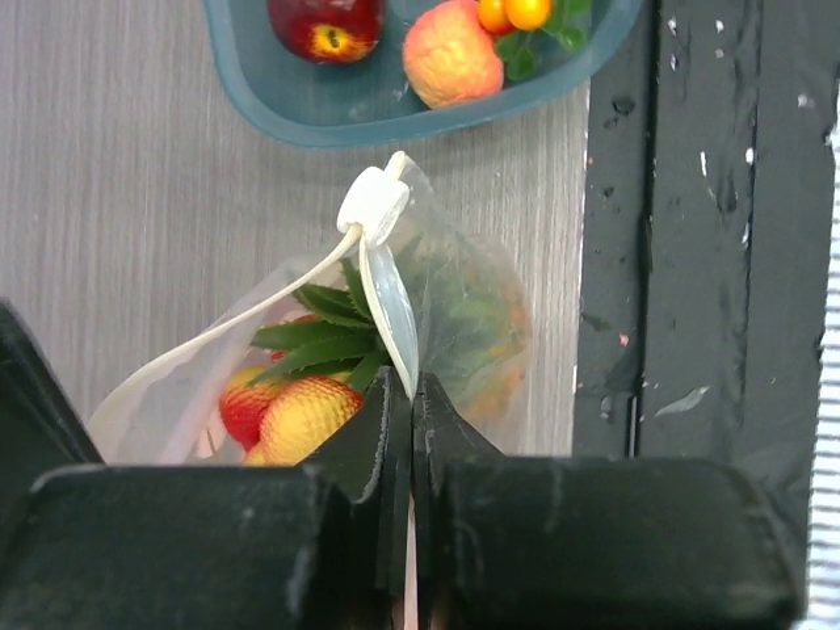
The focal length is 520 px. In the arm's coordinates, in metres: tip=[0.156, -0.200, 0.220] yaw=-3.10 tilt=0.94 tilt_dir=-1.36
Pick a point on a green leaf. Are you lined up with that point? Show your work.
Green leaf: pixel (505, 45)
Where the gripper would land if it went straight down: (480, 358)
Offset right in the picture ≈ 0.022 m
Offset up in the picture ≈ 0.185 m
Picture right, in the arm's axes = (cos(yaw), sin(yaw)) = (cos(-3.10), sin(-3.10)) = (-0.999, -0.042)
Picture up, in the arm's axes = (-sin(yaw), cos(yaw)) = (0.042, -0.999)
Move = offset right · picture right + offset up · picture up = 0.022 · (-0.999, -0.042) + 0.185 · (0.042, -0.999) = (-0.014, -0.186) m
Goal = tip + move = (0.156, -0.200) + (-0.014, -0.186) = (0.142, -0.386) m
Distance to move = √((-0.014)² + (-0.186)²) = 0.187 m
Lined up (within 0.02 m)? 0.187 ≥ 0.02, so no
